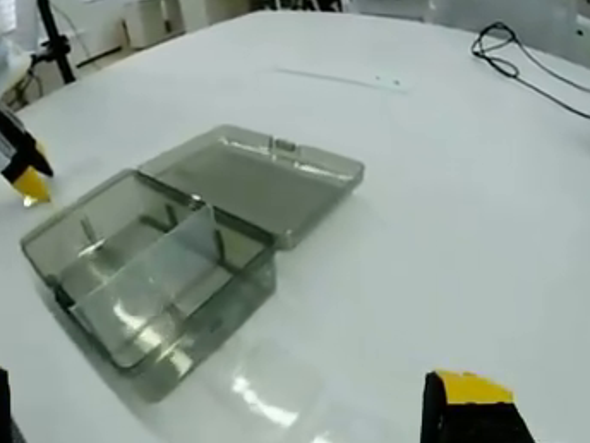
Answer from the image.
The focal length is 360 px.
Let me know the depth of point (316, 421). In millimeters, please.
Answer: 172 millimeters.
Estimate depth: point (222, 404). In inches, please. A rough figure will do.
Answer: 7 inches.
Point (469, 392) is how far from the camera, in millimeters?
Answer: 94 millimeters.
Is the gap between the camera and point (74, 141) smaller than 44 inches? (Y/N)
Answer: Y.
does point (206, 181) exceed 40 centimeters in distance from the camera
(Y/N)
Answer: N.
